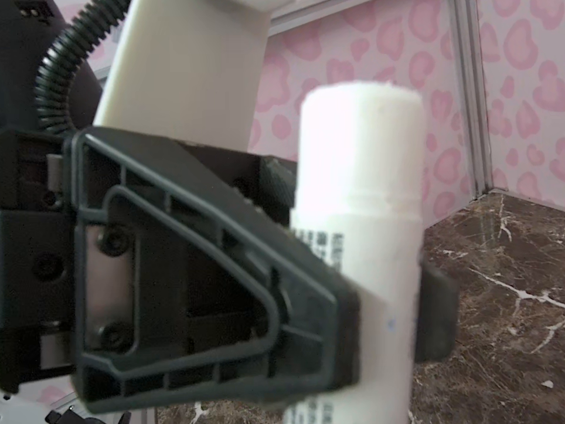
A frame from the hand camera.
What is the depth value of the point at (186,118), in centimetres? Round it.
14 cm.
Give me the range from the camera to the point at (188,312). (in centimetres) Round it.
11 cm.
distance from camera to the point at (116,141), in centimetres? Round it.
10 cm.
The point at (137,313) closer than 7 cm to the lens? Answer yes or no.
No.
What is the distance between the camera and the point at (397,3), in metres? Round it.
0.70 m.
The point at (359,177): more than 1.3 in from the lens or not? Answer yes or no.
Yes.
